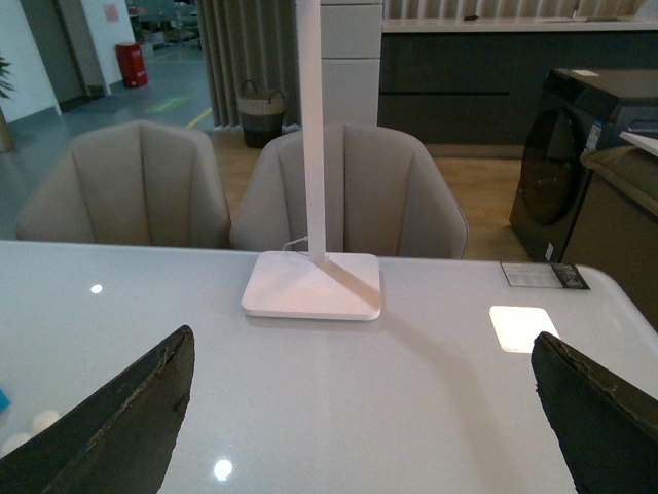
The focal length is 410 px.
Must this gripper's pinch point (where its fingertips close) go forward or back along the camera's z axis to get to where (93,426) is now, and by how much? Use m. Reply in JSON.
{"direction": "back", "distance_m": 0.034}

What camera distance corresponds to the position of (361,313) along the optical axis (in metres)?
0.63

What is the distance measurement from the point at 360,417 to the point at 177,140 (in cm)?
76.9

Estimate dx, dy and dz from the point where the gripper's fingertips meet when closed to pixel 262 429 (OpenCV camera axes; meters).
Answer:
(-0.087, 0.190, 0.388)

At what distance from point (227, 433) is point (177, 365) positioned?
0.45 m

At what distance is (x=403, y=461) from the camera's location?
45.5cm

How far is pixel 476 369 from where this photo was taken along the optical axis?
0.56 meters

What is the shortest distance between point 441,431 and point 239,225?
0.57m

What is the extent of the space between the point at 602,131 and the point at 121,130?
5.355 ft

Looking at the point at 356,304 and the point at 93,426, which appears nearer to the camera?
the point at 93,426

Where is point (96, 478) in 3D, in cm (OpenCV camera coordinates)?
(-3.7, 3.6, 6.4)

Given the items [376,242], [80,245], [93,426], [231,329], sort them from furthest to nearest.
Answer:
[376,242], [80,245], [231,329], [93,426]

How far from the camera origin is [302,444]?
47.3 centimetres

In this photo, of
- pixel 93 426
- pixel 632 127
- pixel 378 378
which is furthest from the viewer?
pixel 632 127

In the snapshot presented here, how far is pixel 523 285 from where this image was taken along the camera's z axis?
0.71 meters

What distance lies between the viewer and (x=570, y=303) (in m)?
0.67

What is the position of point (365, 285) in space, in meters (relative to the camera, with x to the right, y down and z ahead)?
(0.061, 0.056, 0.685)

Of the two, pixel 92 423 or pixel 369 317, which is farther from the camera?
pixel 369 317

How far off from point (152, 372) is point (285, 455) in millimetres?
434

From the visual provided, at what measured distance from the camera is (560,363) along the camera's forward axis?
88mm

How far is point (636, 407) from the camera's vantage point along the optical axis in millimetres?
73

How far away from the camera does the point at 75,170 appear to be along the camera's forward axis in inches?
38.06

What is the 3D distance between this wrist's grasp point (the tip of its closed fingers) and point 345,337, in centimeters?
52.8

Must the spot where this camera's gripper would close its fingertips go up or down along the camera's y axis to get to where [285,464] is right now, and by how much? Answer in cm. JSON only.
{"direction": "down", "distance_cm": 21.4}

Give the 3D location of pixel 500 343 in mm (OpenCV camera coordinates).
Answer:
(252, 134, 601)

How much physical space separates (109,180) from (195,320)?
0.55 m
